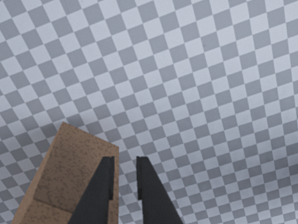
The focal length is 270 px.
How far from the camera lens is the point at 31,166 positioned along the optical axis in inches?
9.67

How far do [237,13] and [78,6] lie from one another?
11.5 centimetres

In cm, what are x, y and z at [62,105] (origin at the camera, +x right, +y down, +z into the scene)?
(-7.2, -0.6, 22.1)

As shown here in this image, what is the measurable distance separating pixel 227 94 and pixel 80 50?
4.92 inches

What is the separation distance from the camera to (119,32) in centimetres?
20.0

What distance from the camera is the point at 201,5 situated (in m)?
0.20

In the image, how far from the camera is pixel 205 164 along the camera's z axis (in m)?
0.26

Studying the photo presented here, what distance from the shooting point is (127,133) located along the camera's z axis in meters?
0.24

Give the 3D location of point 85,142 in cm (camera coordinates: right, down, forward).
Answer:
(-5.2, 2.5, 22.0)

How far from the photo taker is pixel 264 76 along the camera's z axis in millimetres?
228

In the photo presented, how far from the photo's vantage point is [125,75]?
0.21 meters

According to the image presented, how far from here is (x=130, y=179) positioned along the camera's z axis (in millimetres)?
263

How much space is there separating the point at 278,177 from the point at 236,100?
10.0 cm

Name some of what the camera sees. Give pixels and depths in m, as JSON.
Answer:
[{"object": "box", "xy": [59, 194], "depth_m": 0.160}]
